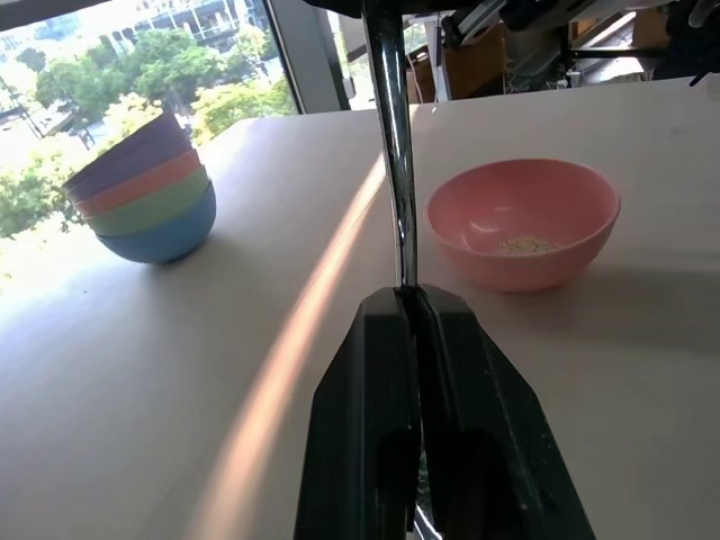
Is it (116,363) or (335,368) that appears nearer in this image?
(335,368)

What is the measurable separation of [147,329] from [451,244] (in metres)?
0.253

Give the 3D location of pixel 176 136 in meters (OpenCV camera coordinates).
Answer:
(-0.173, -0.124, 0.408)

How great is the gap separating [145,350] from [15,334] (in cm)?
16.1

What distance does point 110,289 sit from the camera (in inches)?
16.37

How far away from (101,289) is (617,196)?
1.436 feet

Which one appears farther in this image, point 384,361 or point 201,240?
point 201,240

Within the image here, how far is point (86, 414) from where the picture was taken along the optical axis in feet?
0.977

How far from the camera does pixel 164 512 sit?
0.230 meters

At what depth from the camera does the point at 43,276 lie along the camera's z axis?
0.465 metres

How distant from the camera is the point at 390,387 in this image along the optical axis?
0.209 feet

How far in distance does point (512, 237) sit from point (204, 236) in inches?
11.90

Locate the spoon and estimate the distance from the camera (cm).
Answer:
[394, 145], 9.3 cm

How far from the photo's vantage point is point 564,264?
0.846 ft

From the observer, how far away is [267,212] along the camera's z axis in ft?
1.510

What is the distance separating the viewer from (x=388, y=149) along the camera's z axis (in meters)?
0.094

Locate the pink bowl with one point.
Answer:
[523, 226]

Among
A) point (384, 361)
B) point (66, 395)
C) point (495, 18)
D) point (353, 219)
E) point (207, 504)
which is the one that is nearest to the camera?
point (384, 361)

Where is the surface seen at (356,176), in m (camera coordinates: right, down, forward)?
(-0.006, -0.102, 0.482)
